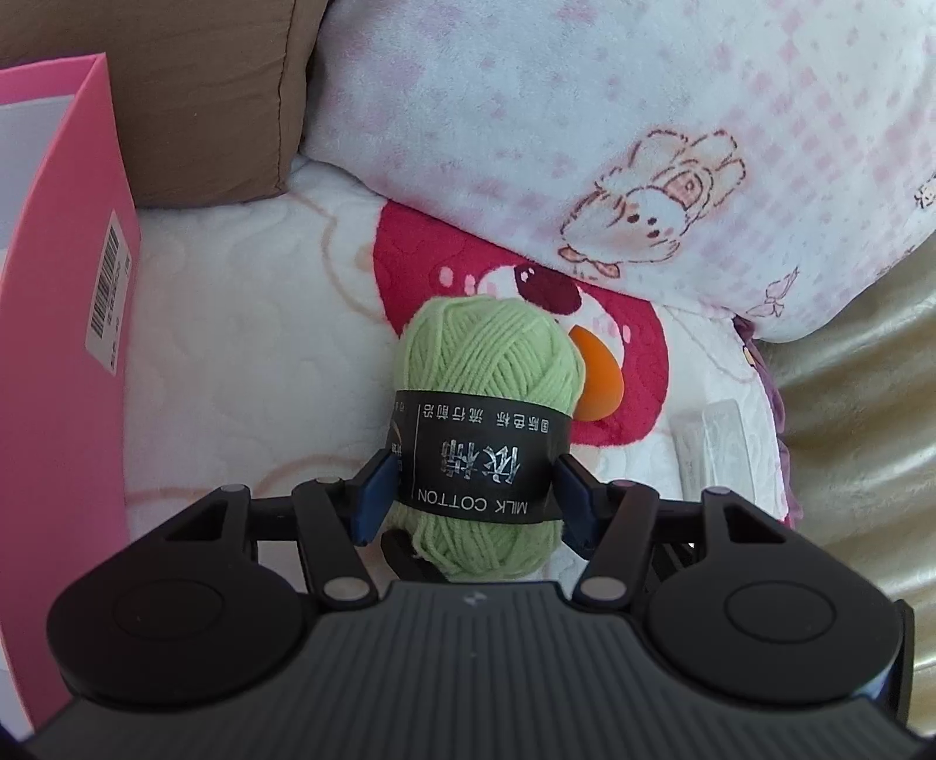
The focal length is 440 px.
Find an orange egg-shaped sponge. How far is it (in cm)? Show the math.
Pixel: (602, 394)
Endpoints: (595, 335), (599, 419)
Apparent size = √((599 - 595)² + (419 - 335)²) = 84 px
Real size ≈ 4.8 cm
Distance from the camera = focal length × real size / apparent size = 440 × 4.8 / 84 = 25.1 cm
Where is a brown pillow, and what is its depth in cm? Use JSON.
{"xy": [206, 78], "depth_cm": 11.2}
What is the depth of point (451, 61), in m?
0.15
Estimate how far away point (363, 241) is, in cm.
21.3
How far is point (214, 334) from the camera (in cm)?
16.5
